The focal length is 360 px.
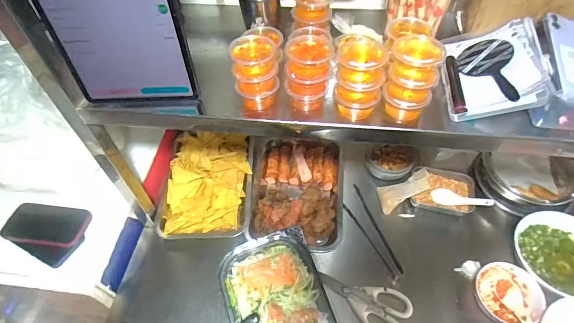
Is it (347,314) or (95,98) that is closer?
(95,98)

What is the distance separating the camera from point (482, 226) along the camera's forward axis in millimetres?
838

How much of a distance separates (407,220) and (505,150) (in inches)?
10.95

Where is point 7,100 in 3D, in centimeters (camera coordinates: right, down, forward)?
(-53.2, -11.6, 67.8)

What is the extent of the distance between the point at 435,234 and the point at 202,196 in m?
0.56

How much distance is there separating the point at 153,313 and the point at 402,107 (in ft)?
2.01

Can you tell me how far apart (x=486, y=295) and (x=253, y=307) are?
48.9cm

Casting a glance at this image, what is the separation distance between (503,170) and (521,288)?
284 millimetres

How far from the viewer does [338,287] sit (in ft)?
2.38

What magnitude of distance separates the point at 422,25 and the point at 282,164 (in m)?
0.51

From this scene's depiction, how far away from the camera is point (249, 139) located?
0.92m

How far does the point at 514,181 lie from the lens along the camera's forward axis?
0.84m

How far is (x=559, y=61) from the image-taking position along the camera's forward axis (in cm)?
45.2

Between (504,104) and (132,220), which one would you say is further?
(132,220)

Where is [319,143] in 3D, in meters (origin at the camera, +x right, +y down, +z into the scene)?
(0.082, -0.045, 0.911)

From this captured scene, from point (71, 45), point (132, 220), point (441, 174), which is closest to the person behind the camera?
point (71, 45)

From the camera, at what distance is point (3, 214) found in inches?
29.52

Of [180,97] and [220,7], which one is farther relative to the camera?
[220,7]

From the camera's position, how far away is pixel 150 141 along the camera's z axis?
90.8 cm

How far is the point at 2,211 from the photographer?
0.75m

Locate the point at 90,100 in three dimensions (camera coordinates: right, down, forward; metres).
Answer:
(-0.281, -0.088, 0.510)

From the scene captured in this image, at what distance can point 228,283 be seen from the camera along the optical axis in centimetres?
49.3

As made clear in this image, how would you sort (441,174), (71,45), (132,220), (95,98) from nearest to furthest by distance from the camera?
(71,45)
(95,98)
(132,220)
(441,174)
